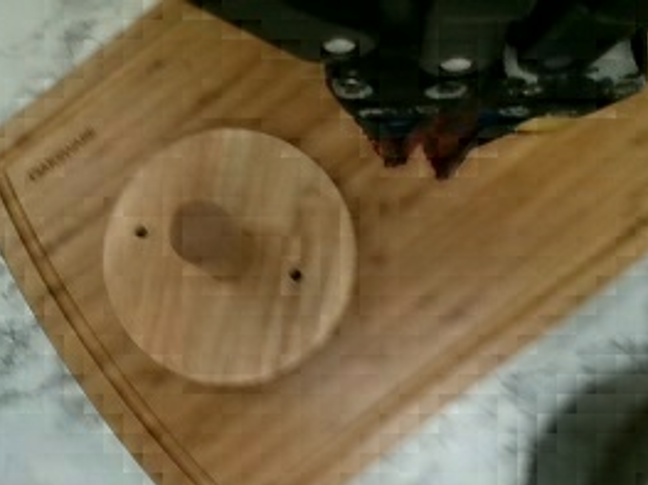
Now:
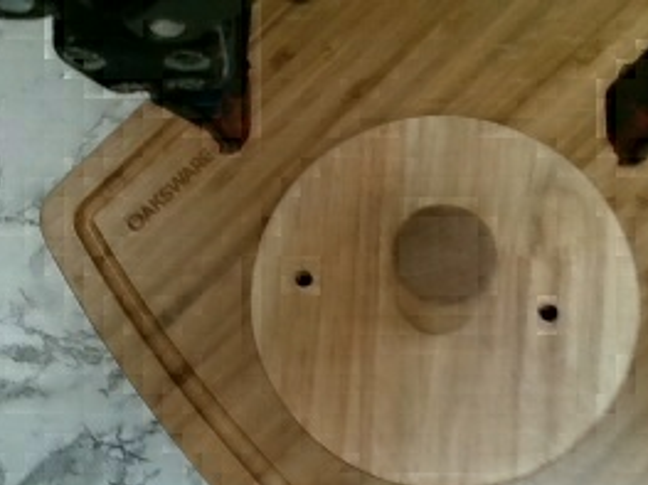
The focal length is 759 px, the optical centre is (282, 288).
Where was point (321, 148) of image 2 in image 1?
[174, 139]
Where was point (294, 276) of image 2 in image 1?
[135, 230]
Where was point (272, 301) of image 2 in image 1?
[118, 245]
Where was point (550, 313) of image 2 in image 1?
[296, 275]
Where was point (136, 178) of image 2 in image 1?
[40, 142]
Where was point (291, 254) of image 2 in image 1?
[136, 214]
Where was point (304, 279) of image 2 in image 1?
[141, 233]
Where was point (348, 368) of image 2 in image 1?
[162, 297]
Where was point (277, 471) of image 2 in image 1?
[113, 362]
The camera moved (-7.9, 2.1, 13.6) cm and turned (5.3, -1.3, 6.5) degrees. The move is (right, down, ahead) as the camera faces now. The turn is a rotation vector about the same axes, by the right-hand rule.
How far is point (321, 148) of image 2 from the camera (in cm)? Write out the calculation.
In image 1: (174, 139)
Lens distortion: small
Without the rotation = (174, 139) rotated by (-5.3, 1.3, -6.5) degrees = (181, 223)
Parallax in x = 181 - 321 = -140 px
Pixels from centre = 181 - 282 = -101 px
Depth = (focal length * move right - pixels from centre * move ahead) / parallax = (759 * (-7.9) - (-101) * 13.6) / (-140) = (-5996.1 - (-1373.6)) / (-140) = -4622.5 / (-140) = 33.0 cm
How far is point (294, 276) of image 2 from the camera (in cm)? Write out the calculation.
In image 1: (135, 230)
Lens distortion: small
Without the rotation = (135, 230) rotated by (-5.3, 1.3, -6.5) degrees = (151, 316)
Parallax in x = 151 - 294 = -143 px
Pixels from centre = 151 - 282 = -131 px
Depth = (focal length * move right - pixels from centre * move ahead) / parallax = (759 * (-7.9) - (-131) * 13.6) / (-143) = (-5996.1 - (-1781.6)) / (-143) = -4214.5 / (-143) = 29.5 cm
